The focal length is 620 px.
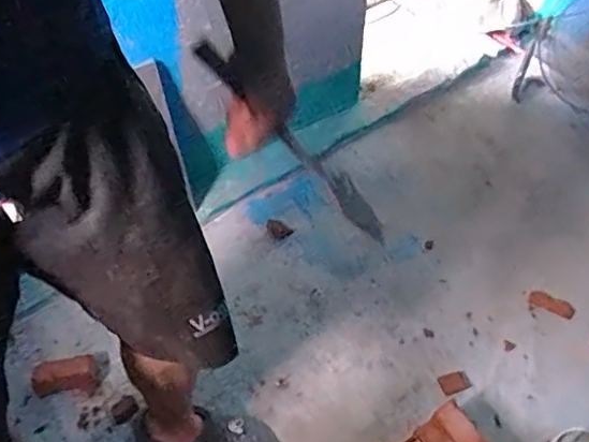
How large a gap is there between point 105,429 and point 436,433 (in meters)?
0.61

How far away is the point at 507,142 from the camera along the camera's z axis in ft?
5.57

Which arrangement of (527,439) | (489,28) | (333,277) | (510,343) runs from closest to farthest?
(527,439) → (510,343) → (333,277) → (489,28)

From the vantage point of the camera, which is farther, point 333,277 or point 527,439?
point 333,277

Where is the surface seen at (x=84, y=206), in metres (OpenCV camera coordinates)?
(-0.212, -0.015, 0.651)

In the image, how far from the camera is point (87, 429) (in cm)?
119.2

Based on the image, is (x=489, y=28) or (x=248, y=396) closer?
(x=248, y=396)

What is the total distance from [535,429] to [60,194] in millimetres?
985

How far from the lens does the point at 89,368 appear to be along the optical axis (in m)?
1.25

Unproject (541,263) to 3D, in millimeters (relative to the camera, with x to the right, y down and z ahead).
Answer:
(600, 103, 1446)

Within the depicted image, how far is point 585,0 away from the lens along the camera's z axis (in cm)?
168.3

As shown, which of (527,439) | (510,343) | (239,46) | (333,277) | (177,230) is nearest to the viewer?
(239,46)

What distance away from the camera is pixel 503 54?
1.92 metres

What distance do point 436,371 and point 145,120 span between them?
2.799 ft

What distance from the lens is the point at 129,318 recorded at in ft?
2.52

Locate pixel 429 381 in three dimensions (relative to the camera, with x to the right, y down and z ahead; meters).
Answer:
(0.278, 0.327, 1.236)

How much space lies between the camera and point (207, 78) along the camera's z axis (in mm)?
1284

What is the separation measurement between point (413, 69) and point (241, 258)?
3.484 ft

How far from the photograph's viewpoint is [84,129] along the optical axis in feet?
2.01

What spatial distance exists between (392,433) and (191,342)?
558mm

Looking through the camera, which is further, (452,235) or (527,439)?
(452,235)

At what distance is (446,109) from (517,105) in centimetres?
21.7

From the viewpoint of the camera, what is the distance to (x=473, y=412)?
3.899ft
